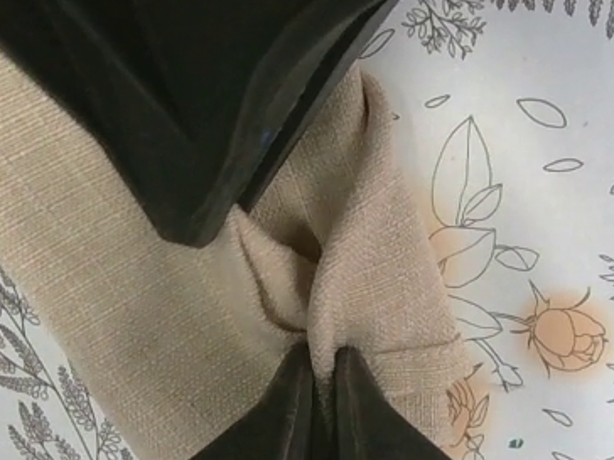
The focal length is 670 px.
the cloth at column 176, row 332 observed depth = 15 centimeters
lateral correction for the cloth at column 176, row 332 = Left
